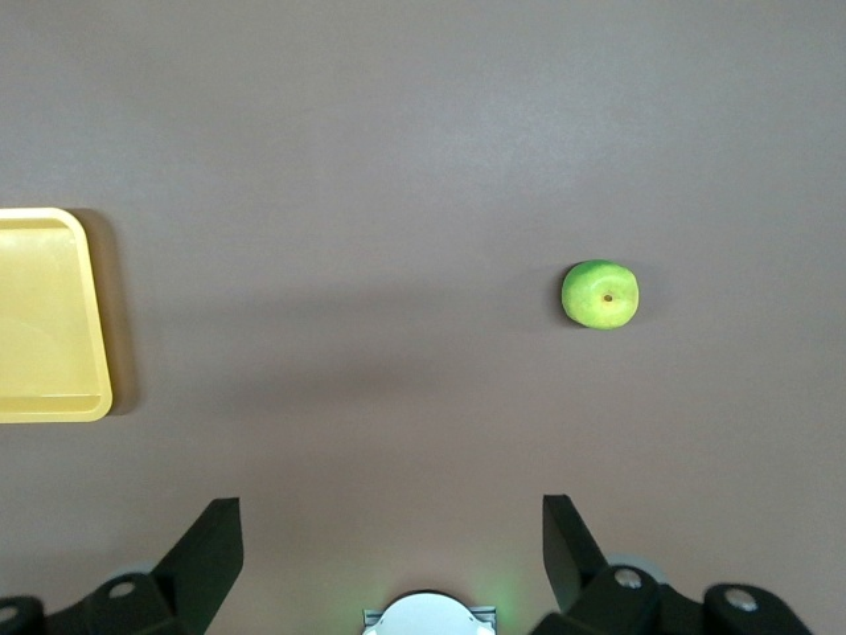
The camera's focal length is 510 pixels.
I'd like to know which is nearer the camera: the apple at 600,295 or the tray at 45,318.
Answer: apple
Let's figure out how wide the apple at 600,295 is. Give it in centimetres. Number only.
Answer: 8.3
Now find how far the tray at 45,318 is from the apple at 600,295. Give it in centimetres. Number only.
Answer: 67.9
